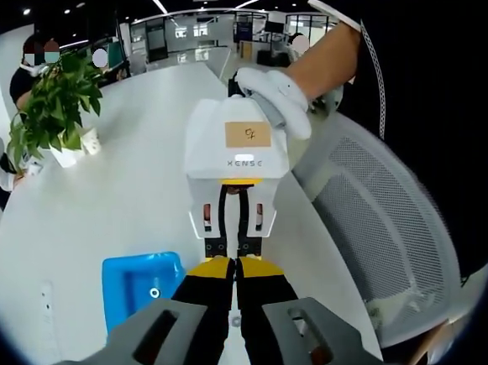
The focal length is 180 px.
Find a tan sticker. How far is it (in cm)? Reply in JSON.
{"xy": [253, 134], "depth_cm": 10.0}
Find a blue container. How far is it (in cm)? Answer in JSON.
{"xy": [135, 279], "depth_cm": 21.2}
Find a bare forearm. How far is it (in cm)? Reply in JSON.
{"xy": [327, 59], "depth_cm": 18.6}
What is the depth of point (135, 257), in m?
0.19
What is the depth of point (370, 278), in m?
0.20
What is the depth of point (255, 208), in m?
0.17
